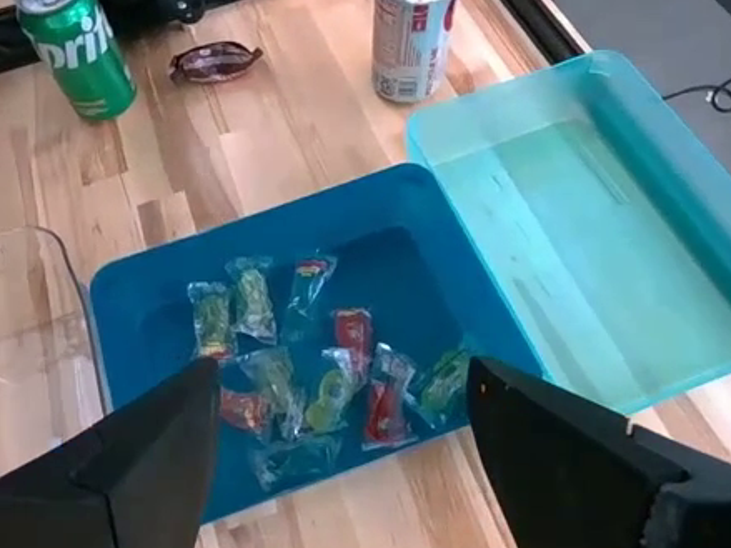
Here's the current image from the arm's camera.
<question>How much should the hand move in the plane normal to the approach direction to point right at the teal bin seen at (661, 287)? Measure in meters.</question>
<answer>Shift 0.263 m right and 0.088 m down.</answer>
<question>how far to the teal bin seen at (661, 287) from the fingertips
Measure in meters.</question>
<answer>About 0.397 m straight-line.</answer>
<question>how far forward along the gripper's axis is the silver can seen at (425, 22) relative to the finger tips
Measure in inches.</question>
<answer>Around 14.4 in forward.</answer>
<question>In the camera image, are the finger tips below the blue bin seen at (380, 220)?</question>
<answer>Yes.</answer>
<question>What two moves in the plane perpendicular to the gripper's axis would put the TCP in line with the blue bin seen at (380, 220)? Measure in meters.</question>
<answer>It's 0.053 m right and 0.048 m down.</answer>
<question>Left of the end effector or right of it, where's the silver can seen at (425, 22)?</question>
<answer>Confirmed: right.</answer>
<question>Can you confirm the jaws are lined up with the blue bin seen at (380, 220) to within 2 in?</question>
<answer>no</answer>
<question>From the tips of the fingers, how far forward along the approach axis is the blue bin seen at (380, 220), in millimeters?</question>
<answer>About 330 mm along the axis.</answer>
